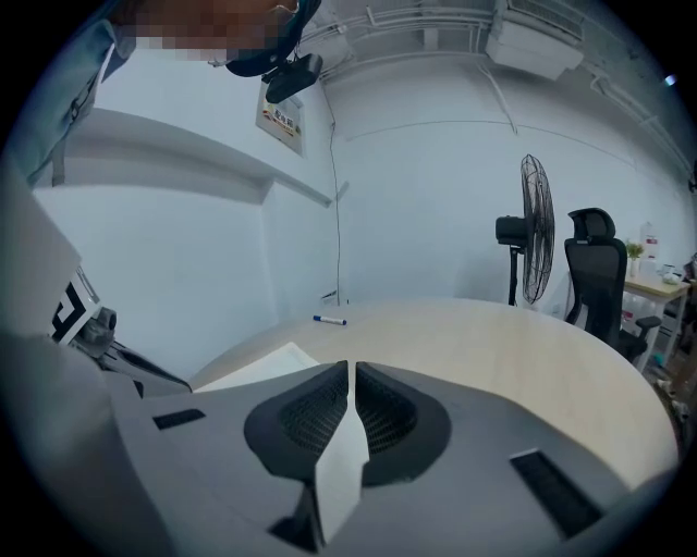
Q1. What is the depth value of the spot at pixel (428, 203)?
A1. 1255 millimetres

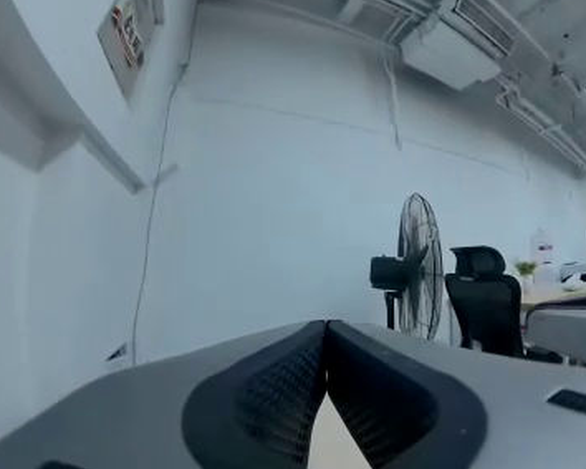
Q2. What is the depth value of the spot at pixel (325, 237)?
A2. 1703 millimetres

